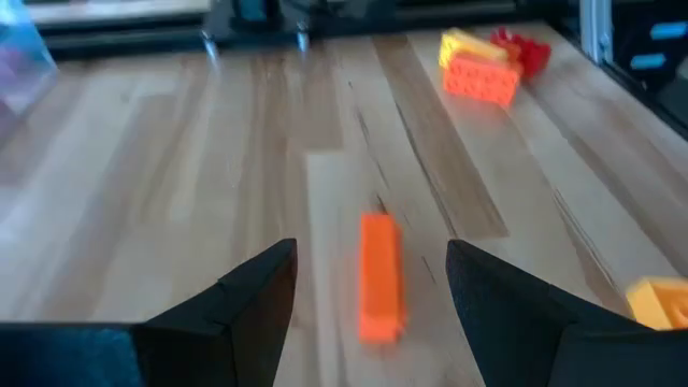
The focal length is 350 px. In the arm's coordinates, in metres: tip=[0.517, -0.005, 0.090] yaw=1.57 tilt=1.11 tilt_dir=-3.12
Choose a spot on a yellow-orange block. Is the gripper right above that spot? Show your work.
Yellow-orange block: at (658, 296)
Going straight down, the gripper lands at: (376, 364)
Gap right in the picture ≈ 0.146 m
Gap up in the picture ≈ 0.024 m
Picture right, in the arm's axes = (cos(yaw), sin(yaw)) = (cos(1.57), sin(1.57)) = (0.001, 1.000)
Picture up, in the arm's axes = (-sin(yaw), cos(yaw)) = (-1.000, 0.001)
Move = gap right × picture right + gap up × picture up = 0.146 × (0.001, 1.000) + 0.024 × (-1.000, 0.001) = (-0.024, 0.146) m
New position = tip + move = (0.517, -0.005) + (-0.024, 0.146) = (0.493, 0.141) m
Length of the move = √((-0.024)² + 0.146²) = 0.148 m
Lined up (within 0.02 m)? 0.148 ≥ 0.02, so no
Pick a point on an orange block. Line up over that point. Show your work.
Orange block: at (381, 281)
Going straight down, the gripper lands at: (376, 364)
Gap right in the picture ≈ 0.003 m
Gap up in the picture ≈ 0.031 m
Picture right, in the arm's axes = (cos(yaw), sin(yaw)) = (cos(1.57), sin(1.57)) = (0.001, 1.000)
Picture up, in the arm's axes = (-sin(yaw), cos(yaw)) = (-1.000, 0.001)
Move = gap right × picture right + gap up × picture up = 0.003 × (0.001, 1.000) + 0.031 × (-1.000, 0.001) = (-0.031, 0.003) m
New position = tip + move = (0.517, -0.005) + (-0.031, 0.003) = (0.486, -0.002) m
Length of the move = √((-0.031)² + 0.003²) = 0.031 m
Lined up before moving (within 0.02 m)? 0.031 ≥ 0.02, so no
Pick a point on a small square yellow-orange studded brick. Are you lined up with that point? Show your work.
Small square yellow-orange studded brick: at (459, 41)
Going straight down, the gripper lands at: (376, 364)
Gap right in the picture ≈ 0.098 m
Gap up in the picture ≈ 0.285 m
Picture right, in the arm's axes = (cos(yaw), sin(yaw)) = (cos(1.57), sin(1.57)) = (0.001, 1.000)
Picture up, in the arm's axes = (-sin(yaw), cos(yaw)) = (-1.000, 0.001)
Move = gap right × picture right + gap up × picture up = 0.098 × (0.001, 1.000) + 0.285 × (-1.000, 0.001) = (-0.285, 0.098) m
New position = tip + move = (0.517, -0.005) + (-0.285, 0.098) = (0.232, 0.093) m
Length of the move = √((-0.285)² + 0.098²) = 0.301 m
Lined up (within 0.02 m)? 0.301 ≥ 0.02, so no
